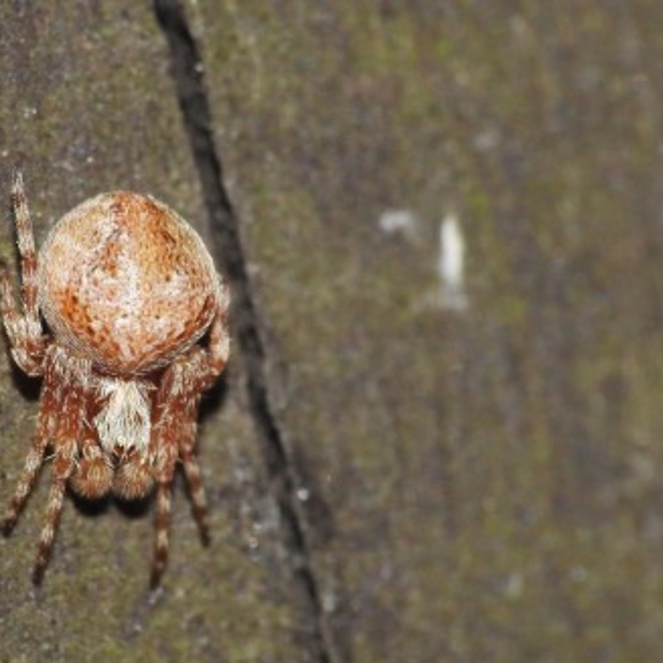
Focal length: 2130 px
Input: How long is the spider, measured along its longest visible side? I need it in cm.
Output: 1.4 centimeters
Input: I'm curious how wide the spider is. I need it in cm.
Output: 0.8 centimeters
Input: From the camera, how far is the spider? I need it in cm.
Output: 7.8 centimeters
